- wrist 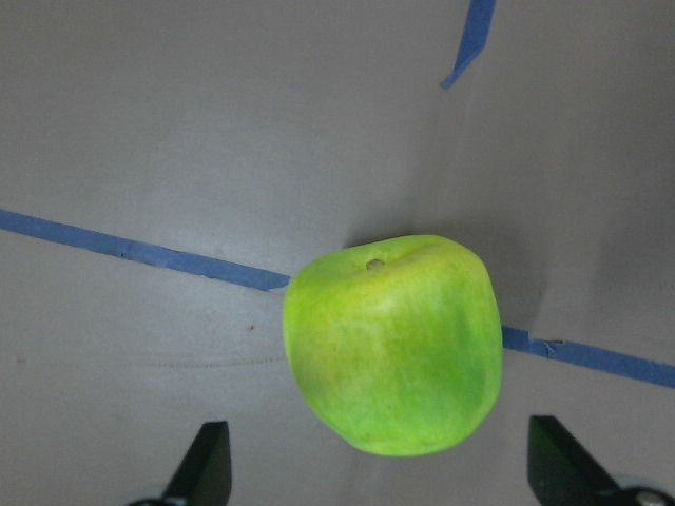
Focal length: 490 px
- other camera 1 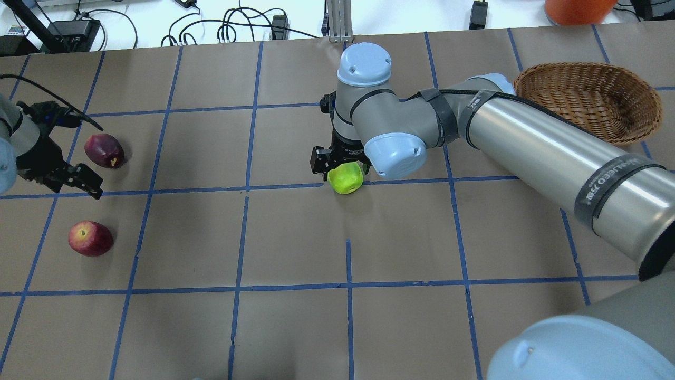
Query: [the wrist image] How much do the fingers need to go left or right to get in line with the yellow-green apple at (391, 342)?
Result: The lateral move that lines the hand up with the yellow-green apple at (391, 342) is 4 mm right.
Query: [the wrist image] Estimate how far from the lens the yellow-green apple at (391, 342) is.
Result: Measured from the camera, the yellow-green apple at (391, 342) is 155 mm away.
